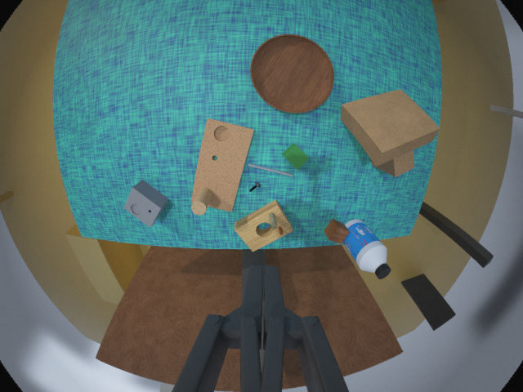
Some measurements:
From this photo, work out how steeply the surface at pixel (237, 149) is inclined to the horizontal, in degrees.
Roughly 0 degrees.

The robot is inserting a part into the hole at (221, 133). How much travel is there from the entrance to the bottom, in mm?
Roughly 6 mm.

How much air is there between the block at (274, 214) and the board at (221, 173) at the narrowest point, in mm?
Roughly 26 mm.

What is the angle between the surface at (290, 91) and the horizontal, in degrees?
Roughly 0 degrees.

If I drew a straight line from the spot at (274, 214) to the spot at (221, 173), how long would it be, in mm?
Roughly 121 mm.

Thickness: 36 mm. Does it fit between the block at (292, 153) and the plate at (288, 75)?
Yes.

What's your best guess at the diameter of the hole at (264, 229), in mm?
Roughly 33 mm.

